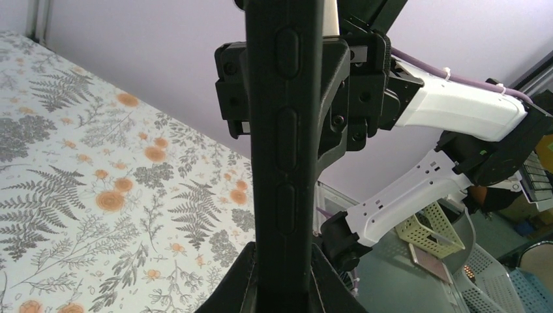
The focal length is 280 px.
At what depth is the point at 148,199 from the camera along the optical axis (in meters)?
0.50

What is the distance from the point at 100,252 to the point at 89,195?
0.10 m

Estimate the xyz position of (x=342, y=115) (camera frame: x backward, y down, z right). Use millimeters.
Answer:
(-164, -23, 37)

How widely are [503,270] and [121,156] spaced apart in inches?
56.75

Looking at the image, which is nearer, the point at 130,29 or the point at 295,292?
the point at 295,292

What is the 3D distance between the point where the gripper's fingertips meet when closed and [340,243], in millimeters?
426

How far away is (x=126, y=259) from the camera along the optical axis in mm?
405

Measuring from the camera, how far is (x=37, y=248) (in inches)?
14.00

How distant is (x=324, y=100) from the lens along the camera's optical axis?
121 millimetres

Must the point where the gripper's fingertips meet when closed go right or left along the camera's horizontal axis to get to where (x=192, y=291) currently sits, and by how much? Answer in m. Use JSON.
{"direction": "left", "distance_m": 0.130}

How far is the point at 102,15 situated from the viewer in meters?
0.63

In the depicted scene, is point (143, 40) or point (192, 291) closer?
point (192, 291)

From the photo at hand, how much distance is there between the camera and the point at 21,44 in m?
0.59

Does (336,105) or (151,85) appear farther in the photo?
(151,85)

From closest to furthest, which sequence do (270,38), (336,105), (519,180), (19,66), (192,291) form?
(270,38), (336,105), (192,291), (19,66), (519,180)

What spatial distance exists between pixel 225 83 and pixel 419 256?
884mm

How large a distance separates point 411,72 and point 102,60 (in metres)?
0.71

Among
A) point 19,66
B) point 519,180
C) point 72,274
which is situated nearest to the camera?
point 72,274

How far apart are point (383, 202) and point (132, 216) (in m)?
0.41

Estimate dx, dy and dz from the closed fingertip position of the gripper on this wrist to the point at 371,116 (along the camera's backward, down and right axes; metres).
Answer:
(-0.086, -0.060, 0.058)

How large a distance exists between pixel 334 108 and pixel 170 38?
24.23 inches

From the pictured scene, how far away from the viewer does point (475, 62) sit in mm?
630

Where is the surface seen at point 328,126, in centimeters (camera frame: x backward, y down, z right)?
(-15.7, -1.6, 2.8)

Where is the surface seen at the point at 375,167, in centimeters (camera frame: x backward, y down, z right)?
(-81.7, 3.4, 28.5)

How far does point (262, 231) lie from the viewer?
0.06 metres

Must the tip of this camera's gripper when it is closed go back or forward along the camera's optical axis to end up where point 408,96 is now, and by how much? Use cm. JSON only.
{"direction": "forward", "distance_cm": 17.6}

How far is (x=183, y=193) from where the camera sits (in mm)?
547
